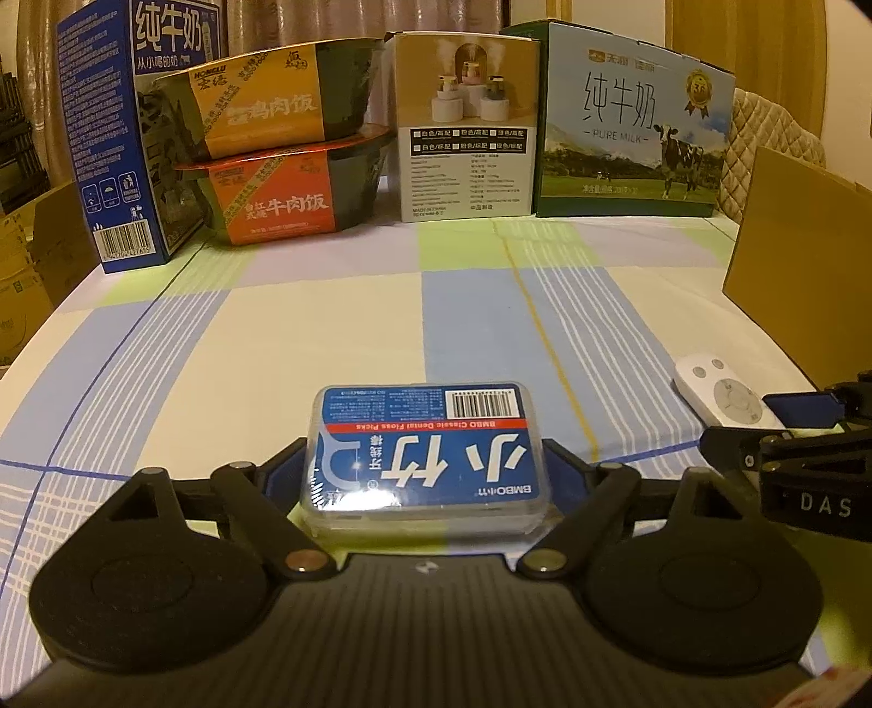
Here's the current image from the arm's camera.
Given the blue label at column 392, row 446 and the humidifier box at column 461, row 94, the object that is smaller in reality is the blue label.
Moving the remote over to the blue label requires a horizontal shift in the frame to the left.
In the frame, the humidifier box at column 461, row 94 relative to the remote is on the left.
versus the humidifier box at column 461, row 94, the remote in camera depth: closer
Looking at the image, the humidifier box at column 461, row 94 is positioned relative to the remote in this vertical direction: up.
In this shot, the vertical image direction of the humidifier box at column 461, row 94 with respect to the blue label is up.
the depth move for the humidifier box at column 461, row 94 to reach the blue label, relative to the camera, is closer
